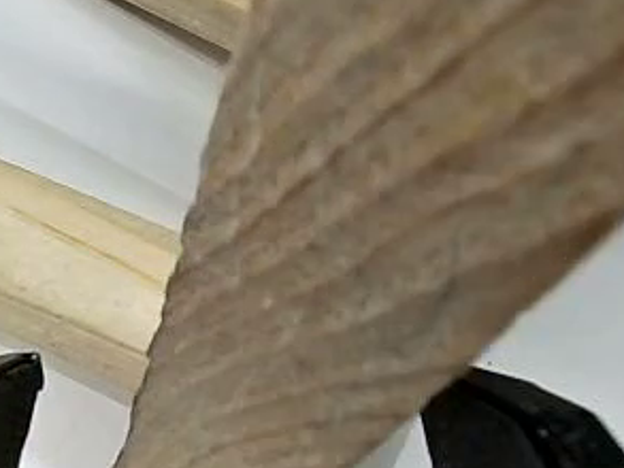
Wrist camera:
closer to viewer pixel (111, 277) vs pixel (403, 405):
pixel (403, 405)
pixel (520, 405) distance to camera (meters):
0.072
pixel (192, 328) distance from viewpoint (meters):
0.076
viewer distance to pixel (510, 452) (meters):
0.070
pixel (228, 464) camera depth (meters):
0.081
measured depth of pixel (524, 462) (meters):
0.067
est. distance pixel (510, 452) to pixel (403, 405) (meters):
0.014
